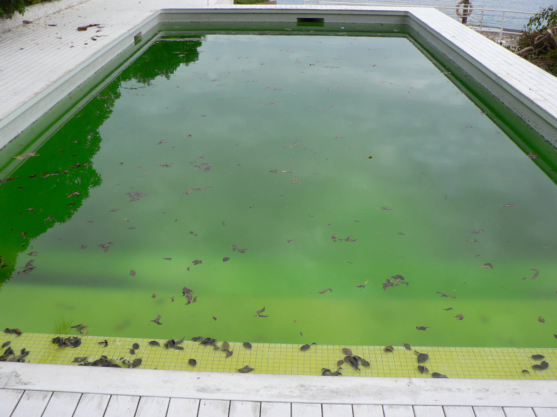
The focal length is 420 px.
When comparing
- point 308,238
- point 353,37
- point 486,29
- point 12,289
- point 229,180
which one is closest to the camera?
point 12,289

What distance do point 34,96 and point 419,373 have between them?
4444mm

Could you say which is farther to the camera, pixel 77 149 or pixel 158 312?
pixel 77 149

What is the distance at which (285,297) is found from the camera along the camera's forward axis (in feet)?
8.11

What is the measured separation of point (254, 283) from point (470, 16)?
9865mm

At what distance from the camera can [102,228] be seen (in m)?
3.01

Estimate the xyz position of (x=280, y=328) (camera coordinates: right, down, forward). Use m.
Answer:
(0.01, 0.65, 2.26)

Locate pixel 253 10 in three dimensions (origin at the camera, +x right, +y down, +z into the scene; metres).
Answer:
(-0.57, -4.49, 9.48)

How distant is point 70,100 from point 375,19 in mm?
7281

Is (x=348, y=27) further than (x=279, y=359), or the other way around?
(x=348, y=27)

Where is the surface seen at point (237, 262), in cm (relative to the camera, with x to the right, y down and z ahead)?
(-27, 35, 273)

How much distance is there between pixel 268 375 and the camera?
179cm

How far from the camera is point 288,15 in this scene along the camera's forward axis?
971cm

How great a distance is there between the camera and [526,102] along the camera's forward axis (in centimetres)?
473

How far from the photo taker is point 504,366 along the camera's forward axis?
2.01 metres

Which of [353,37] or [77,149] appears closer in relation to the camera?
[77,149]

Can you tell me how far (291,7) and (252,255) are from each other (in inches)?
333

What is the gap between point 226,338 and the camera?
7.18 feet

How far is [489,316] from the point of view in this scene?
233cm

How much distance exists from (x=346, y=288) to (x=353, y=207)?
91cm

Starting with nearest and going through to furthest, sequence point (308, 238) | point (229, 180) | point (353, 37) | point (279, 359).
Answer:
point (279, 359) < point (308, 238) < point (229, 180) < point (353, 37)

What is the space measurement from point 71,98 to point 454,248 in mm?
4740

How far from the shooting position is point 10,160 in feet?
12.5
